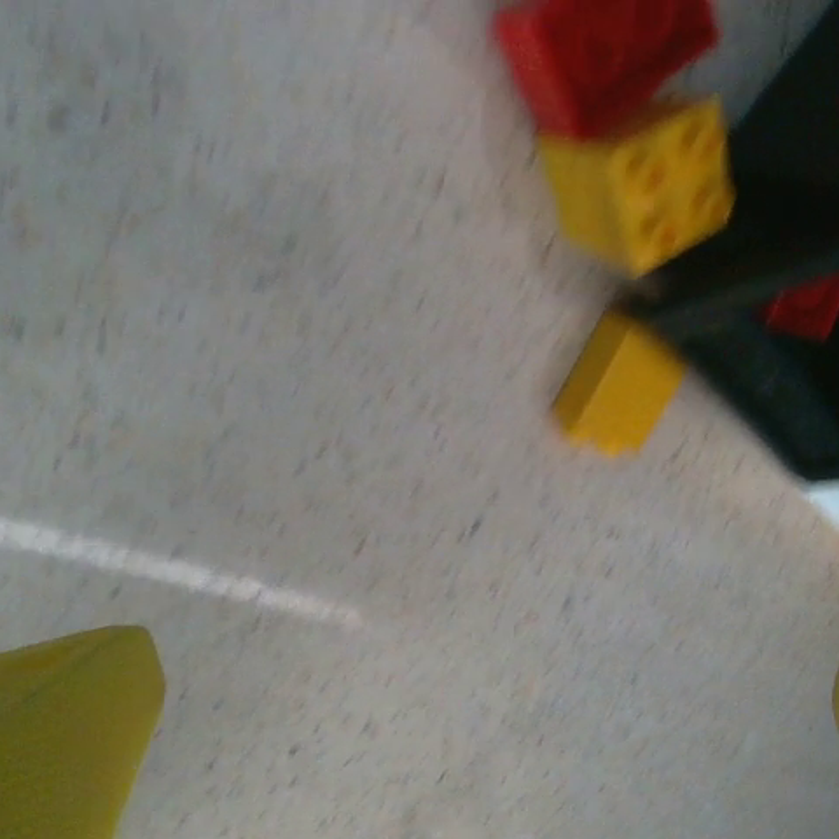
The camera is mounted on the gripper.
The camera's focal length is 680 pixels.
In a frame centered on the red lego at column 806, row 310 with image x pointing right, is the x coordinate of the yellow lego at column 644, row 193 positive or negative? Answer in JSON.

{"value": "negative"}

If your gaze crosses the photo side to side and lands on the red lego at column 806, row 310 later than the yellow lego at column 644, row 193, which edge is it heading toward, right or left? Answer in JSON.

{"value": "right"}

